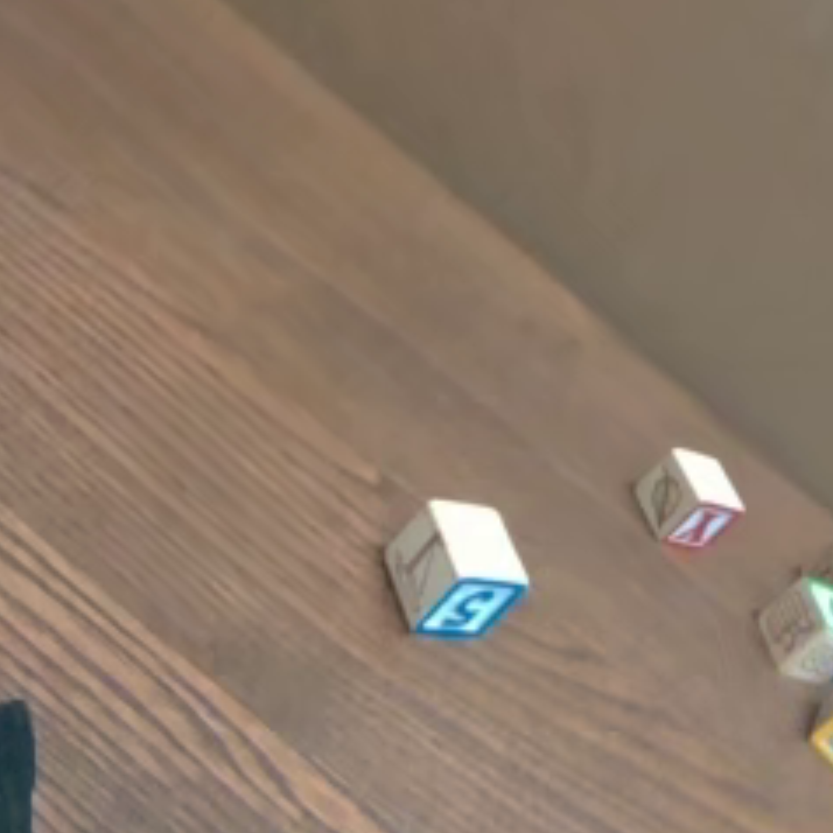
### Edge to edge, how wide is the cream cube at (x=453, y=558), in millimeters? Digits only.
39

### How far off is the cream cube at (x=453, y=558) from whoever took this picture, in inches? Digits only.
13.6

